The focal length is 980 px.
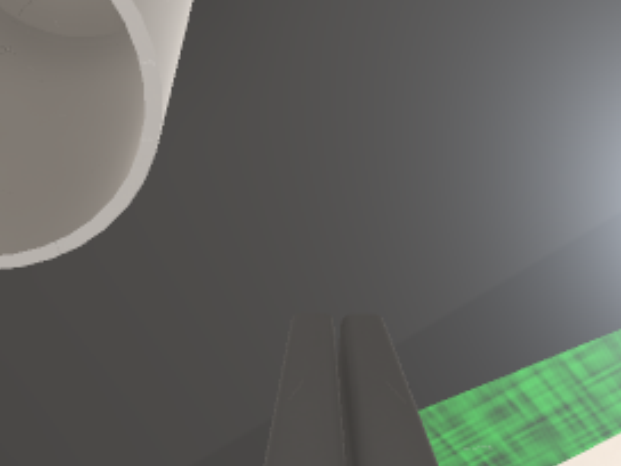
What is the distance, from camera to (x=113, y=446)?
0.365 meters

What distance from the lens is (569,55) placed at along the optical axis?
11.21 inches

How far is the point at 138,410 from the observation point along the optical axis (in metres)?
0.355

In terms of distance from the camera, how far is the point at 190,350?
34.1 centimetres

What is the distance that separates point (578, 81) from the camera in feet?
0.948

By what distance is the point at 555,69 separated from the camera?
11.29 inches

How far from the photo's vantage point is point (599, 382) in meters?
0.352

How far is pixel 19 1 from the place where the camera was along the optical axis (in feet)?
0.876
